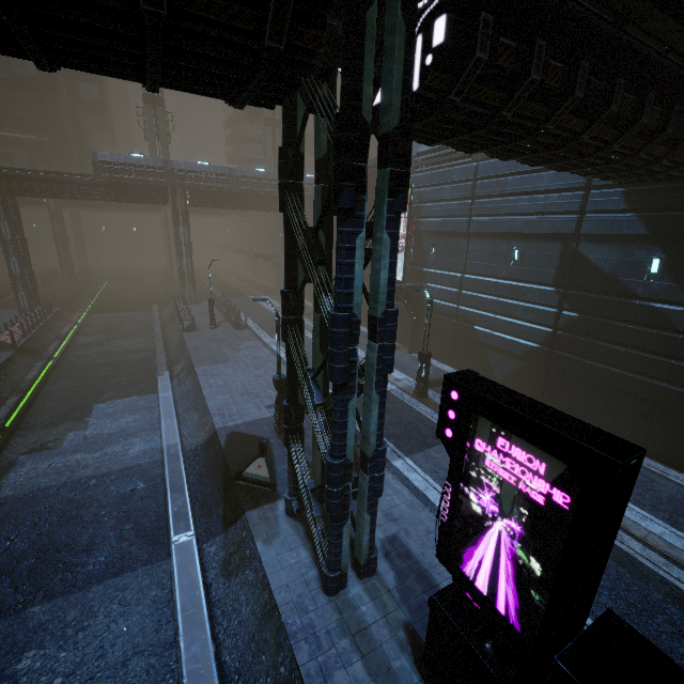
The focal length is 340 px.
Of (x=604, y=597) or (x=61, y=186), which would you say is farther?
(x=61, y=186)

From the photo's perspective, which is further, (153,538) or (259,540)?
(153,538)

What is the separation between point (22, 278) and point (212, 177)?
62.4 feet

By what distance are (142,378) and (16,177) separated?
21947mm

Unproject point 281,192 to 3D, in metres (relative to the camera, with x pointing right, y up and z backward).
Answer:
(-1.31, 3.23, -7.40)

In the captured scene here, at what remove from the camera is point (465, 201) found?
19562mm

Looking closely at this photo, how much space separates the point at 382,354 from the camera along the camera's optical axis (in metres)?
6.59

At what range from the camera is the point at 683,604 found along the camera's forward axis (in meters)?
8.02

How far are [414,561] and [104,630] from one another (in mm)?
7603

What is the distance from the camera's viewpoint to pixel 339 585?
25.9 ft

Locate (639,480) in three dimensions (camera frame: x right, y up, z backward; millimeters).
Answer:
(10593, -4926, -12172)

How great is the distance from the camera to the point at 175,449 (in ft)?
44.5

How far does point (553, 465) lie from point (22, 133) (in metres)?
64.9

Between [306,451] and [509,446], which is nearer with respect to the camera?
[509,446]

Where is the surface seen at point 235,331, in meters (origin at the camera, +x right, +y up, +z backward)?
(-8.75, 0.84, -28.16)

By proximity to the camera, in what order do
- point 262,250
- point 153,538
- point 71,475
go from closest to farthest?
point 153,538
point 71,475
point 262,250

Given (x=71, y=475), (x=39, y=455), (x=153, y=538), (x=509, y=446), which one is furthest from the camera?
(x=39, y=455)

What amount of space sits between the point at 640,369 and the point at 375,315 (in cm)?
1305

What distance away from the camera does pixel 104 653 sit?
7633mm

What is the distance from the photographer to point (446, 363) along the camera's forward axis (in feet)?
74.4

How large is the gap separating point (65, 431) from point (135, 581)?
999cm

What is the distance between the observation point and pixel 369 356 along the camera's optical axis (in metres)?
6.70

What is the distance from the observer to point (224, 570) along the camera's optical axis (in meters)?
9.37
